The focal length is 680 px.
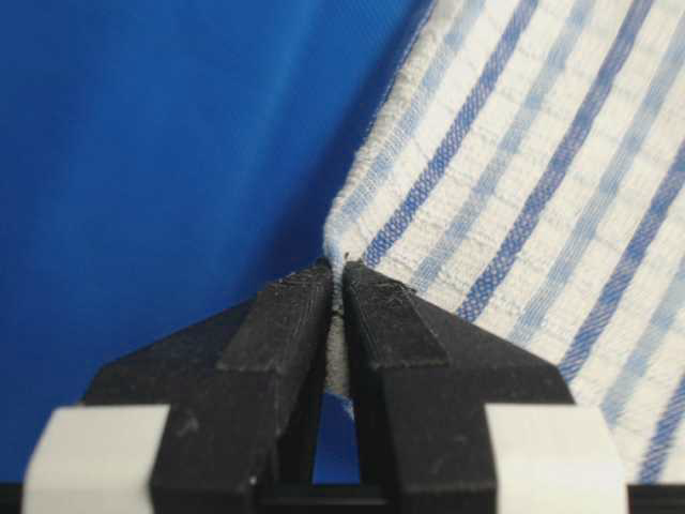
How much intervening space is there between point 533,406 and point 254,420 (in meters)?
0.032

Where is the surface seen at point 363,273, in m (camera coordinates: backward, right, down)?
(-0.147, 0.007, 0.005)

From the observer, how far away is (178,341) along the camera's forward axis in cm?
10.5

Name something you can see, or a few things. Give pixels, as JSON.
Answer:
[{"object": "cloth", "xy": [514, 172]}]

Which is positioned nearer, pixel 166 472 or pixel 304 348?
pixel 166 472

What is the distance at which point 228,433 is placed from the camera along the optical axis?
0.076 metres

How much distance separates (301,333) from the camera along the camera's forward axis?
0.358 ft

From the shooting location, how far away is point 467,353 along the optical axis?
97mm

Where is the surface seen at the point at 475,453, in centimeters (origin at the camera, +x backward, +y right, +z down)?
(-7.3, 1.6, 2.2)

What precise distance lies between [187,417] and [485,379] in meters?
0.038

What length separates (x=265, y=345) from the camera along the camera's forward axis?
0.101 meters

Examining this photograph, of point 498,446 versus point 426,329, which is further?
point 426,329

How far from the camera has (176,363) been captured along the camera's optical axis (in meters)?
0.094

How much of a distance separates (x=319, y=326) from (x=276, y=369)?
39 millimetres

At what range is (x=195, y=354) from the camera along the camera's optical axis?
0.318 ft

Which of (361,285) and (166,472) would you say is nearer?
(166,472)

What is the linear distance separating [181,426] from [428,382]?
0.032 meters

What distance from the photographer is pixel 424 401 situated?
0.084 meters
